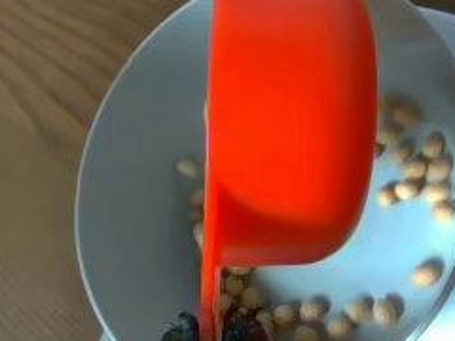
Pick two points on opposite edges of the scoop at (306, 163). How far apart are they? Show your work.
True size ~ 2.6 cm
Opposite edges: (207, 160), (370, 166)
Size in pixels = sqrt((370 - 207)**2 + (166 - 160)**2) = 163 px
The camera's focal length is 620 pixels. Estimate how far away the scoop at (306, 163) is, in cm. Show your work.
Depth = focal length * true size / size in pixels = 620 * 2.6 / 163 = 9.9 cm
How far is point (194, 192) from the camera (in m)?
0.215
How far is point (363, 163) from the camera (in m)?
0.098
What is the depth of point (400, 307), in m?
0.167
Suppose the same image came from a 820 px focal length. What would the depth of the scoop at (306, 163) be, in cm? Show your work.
Depth = focal length * true size / size in pixels = 820 * 2.6 / 163 = 13.1 cm
